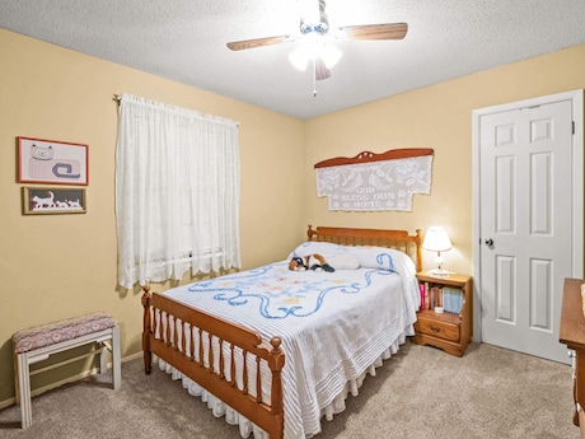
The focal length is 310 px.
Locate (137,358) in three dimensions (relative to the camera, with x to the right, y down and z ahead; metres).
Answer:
(-1.37, 1.24, 3.03)

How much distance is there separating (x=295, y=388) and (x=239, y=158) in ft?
8.60

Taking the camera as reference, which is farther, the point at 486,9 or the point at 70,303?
the point at 70,303

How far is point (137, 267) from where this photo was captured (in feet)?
9.84

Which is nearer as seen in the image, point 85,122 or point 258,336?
point 258,336

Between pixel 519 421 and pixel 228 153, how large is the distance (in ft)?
11.0

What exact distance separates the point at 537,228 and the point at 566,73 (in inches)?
51.3

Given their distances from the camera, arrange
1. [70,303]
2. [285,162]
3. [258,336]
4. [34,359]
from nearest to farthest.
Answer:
[258,336] < [34,359] < [70,303] < [285,162]

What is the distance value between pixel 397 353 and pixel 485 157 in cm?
201

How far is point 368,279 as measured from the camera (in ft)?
9.42

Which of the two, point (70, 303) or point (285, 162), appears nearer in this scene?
point (70, 303)

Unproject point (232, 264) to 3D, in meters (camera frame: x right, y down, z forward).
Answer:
(-0.65, 0.49, 3.62)

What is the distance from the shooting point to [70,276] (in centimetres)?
267

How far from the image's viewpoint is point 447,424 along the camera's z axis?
1964 mm

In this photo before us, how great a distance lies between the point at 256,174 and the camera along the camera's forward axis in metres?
3.91

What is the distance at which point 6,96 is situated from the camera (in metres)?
2.33

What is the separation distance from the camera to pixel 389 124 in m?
3.53

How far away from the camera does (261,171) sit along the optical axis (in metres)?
3.96

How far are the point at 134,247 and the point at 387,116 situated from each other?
117 inches

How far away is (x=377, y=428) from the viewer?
1.97m

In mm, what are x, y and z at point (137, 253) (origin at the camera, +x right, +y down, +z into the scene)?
(-1380, 299, 2997)

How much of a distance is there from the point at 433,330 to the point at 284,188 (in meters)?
2.43

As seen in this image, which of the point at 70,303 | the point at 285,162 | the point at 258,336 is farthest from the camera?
the point at 285,162
